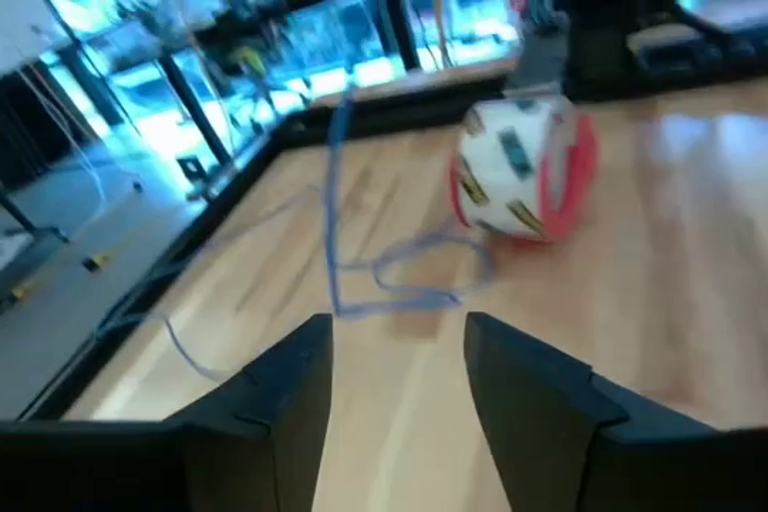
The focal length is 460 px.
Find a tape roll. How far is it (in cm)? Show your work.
Pixel: (522, 165)
Endpoints: (506, 232), (539, 98)
Span in the image = √((539 - 506)² + (232 - 98)²) = 138 px
True span ≈ 7.9 cm
Distance = focal length × true span / span in the image = 460 × 7.9 / 138 = 26.3 cm
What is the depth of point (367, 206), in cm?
42.3
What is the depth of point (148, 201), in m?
2.937
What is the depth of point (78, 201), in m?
3.428
